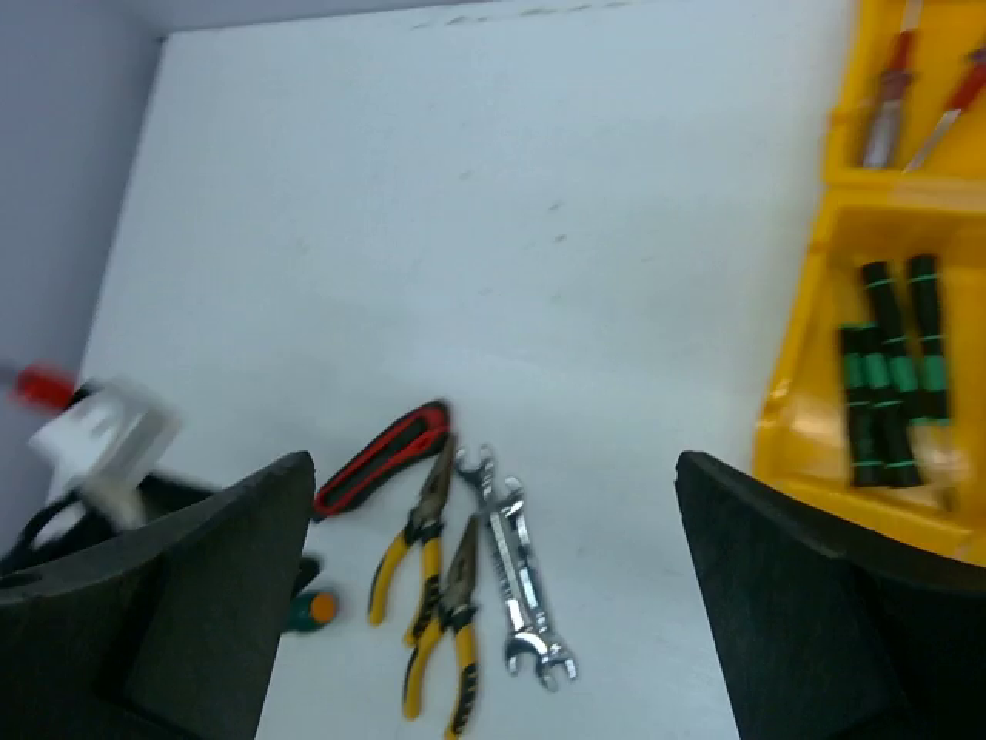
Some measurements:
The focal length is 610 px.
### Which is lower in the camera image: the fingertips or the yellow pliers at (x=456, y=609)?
The yellow pliers at (x=456, y=609)

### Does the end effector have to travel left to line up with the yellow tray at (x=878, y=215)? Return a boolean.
False

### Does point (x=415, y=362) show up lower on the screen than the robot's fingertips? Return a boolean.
False

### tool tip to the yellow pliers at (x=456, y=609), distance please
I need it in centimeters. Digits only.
33.1

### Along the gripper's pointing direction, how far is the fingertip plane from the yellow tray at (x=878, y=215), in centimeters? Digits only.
19.4

